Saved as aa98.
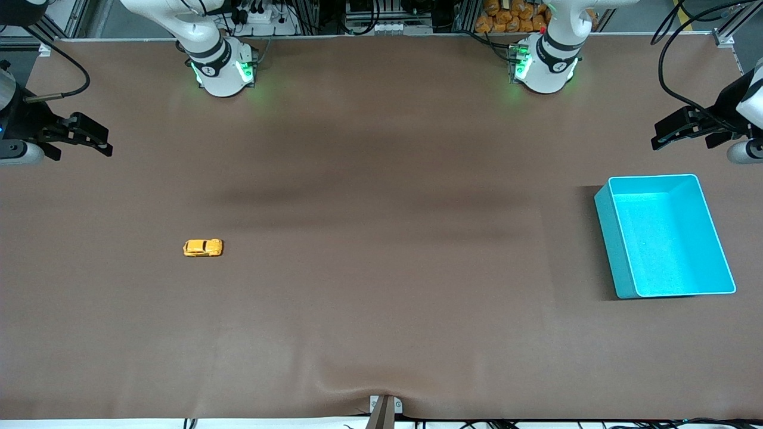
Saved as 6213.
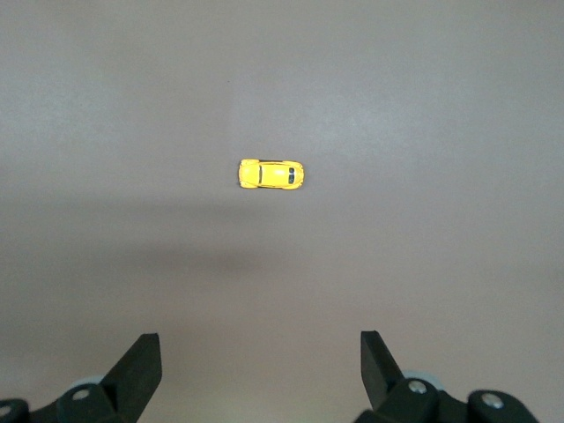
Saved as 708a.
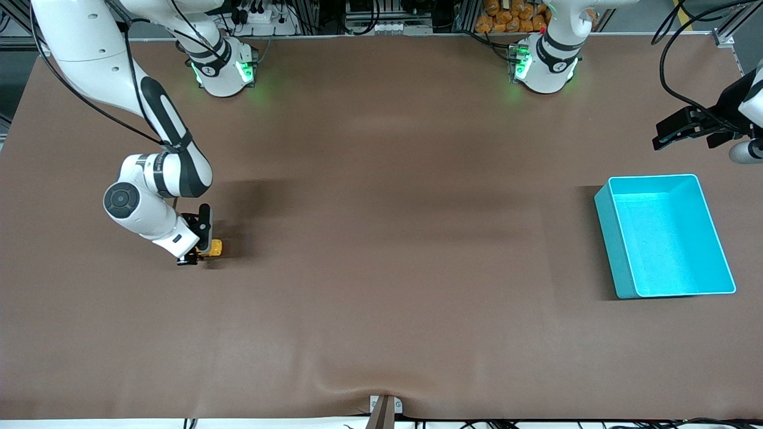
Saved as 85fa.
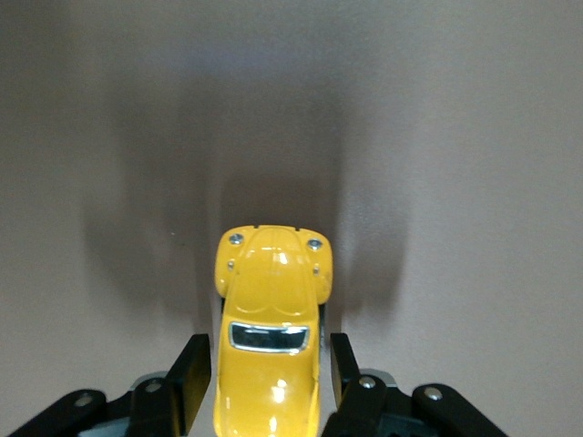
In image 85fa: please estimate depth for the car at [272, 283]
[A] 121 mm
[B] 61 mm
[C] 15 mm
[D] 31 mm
[A]
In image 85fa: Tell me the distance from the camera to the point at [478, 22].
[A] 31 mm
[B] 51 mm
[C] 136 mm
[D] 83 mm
[C]
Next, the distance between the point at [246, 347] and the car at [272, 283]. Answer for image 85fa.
23 mm
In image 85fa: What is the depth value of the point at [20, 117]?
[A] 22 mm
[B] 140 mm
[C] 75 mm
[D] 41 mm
[B]
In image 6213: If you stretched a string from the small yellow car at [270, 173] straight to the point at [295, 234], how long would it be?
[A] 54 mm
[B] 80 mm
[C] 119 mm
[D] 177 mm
[C]
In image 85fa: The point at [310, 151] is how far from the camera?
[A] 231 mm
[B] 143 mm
[B]
